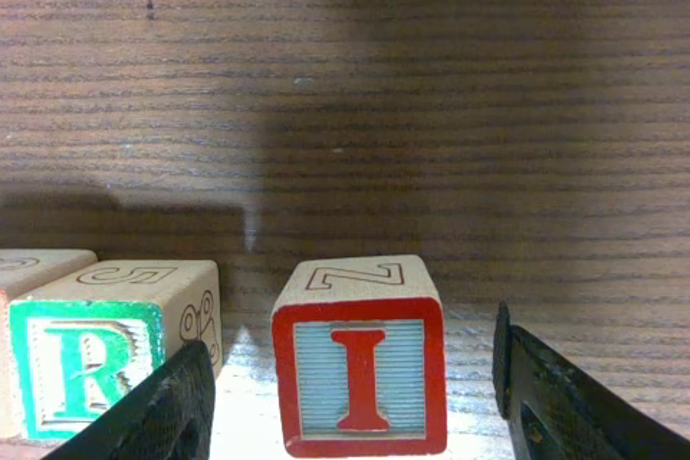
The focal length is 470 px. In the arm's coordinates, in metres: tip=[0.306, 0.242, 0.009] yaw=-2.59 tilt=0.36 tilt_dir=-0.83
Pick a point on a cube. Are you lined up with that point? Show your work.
Cube: at (357, 311)
Going straight down, the gripper lands at: (343, 379)
Error right in the picture ≈ 0.003 m
Error up in the picture ≈ 0.018 m
Picture right, in the arm's axes = (cos(yaw), sin(yaw)) = (cos(-2.59), sin(-2.59)) = (-0.852, -0.524)
Picture up, in the arm's axes = (-sin(yaw), cos(yaw)) = (0.524, -0.852)
Move = error right × picture right + error up × picture up = 0.003 × (-0.852, -0.524) + 0.018 × (0.524, -0.852) = (0.007, -0.017) m
Target = tip + move = (0.306, 0.242) + (0.007, -0.017) = (0.313, 0.225) m
Length of the move = √(0.007² + (-0.017)²) = 0.018 m
Lined up (within 0.02 m)? 0.018 < 0.02, so yes
